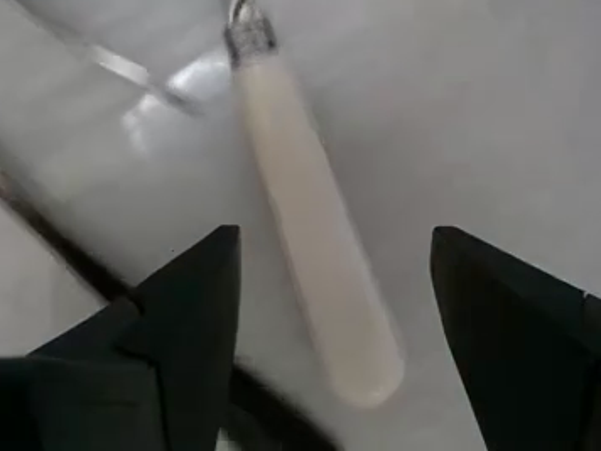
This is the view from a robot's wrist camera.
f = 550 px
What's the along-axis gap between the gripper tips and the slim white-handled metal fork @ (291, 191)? About 0.030 metres
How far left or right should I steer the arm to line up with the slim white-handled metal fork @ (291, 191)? 0.009 metres left
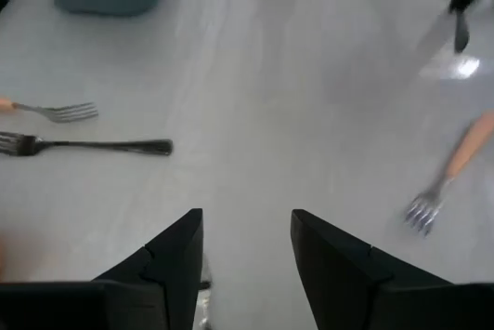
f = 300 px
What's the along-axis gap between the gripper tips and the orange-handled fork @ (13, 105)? About 0.256 metres
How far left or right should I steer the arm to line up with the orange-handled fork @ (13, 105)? 0.253 metres left
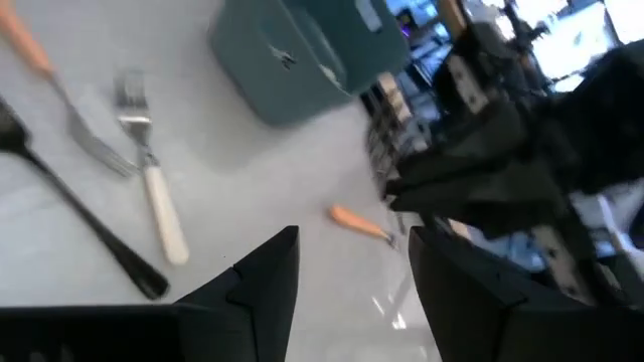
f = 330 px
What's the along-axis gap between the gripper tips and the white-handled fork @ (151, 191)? About 0.162 metres
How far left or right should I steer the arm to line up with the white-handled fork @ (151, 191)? 0.160 metres left
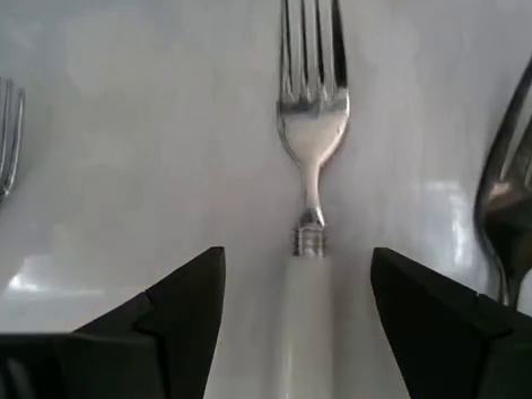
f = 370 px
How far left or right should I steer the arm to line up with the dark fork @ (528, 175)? 0.061 metres right
